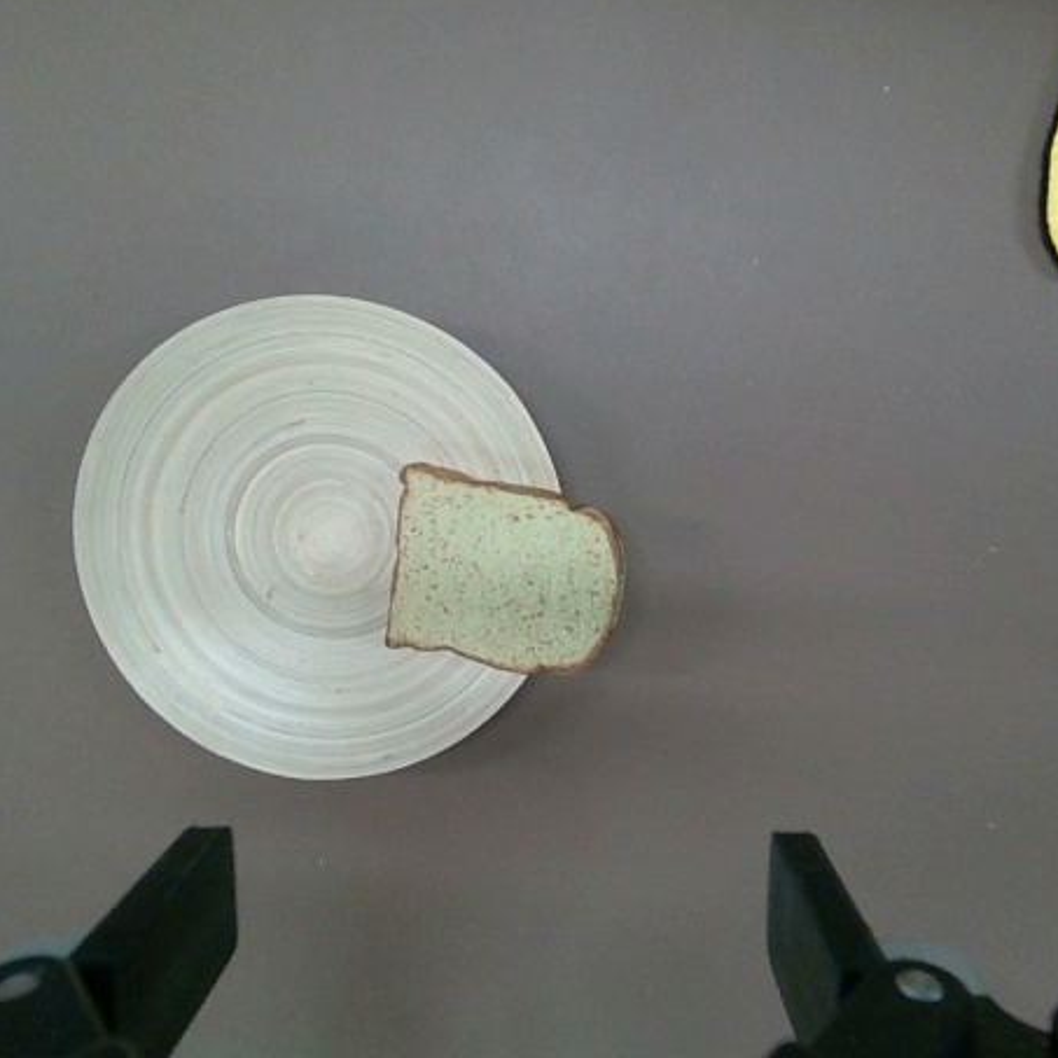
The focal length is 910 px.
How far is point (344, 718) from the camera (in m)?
0.581
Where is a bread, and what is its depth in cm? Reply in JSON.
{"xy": [505, 568], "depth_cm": 54.1}
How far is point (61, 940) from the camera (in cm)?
62.1
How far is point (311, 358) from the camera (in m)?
0.548
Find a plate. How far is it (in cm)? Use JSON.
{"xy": [237, 498], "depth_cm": 57.3}
